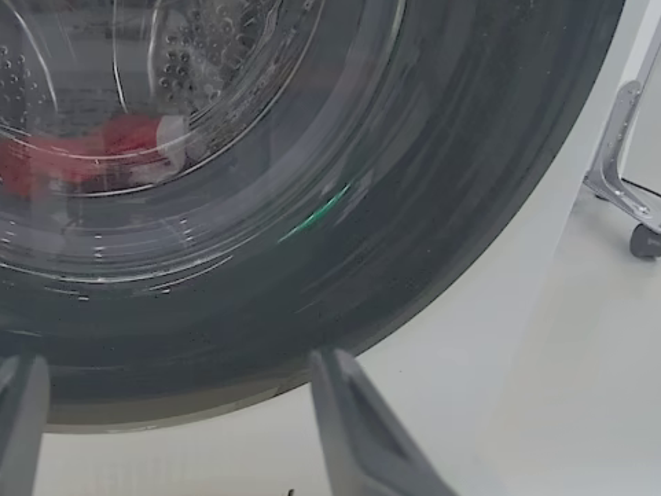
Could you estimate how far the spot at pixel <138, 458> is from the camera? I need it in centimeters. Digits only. 39.9
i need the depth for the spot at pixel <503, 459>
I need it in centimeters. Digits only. 74.2
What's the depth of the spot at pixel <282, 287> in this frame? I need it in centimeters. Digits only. 35.9
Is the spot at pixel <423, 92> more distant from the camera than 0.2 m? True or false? true
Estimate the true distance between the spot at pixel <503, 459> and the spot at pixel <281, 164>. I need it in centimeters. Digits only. 50.1
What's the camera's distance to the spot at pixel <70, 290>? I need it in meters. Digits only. 0.334
